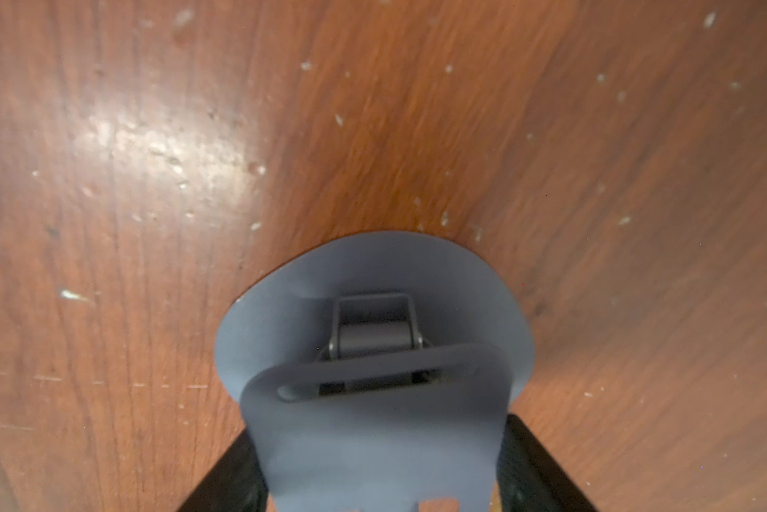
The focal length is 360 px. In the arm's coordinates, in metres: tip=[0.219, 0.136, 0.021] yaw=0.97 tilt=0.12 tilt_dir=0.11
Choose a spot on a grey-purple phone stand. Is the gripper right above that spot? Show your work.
Grey-purple phone stand: pixel (378, 321)
Going straight down, the gripper lands at: (389, 437)
Error right in the image: about -0.002 m
Error up in the image: about 0.034 m
Image right, in the arm's axes = (cos(yaw), sin(yaw)) = (cos(0.97), sin(0.97)) = (0.565, 0.825)
Image up, in the arm's axes = (-sin(yaw), cos(yaw)) = (-0.825, 0.565)
Move = error right * image right + error up * image up = -0.002 * (0.565, 0.825) + 0.034 * (-0.825, 0.565) = (-0.029, 0.018) m
Goal = tip + move = (0.219, 0.136) + (-0.029, 0.018) = (0.190, 0.154) m
Distance to move = sqrt((-0.029)^2 + 0.018^2) = 0.034 m
Lined up (within 0.02 m)? 0.034 >= 0.02, so no
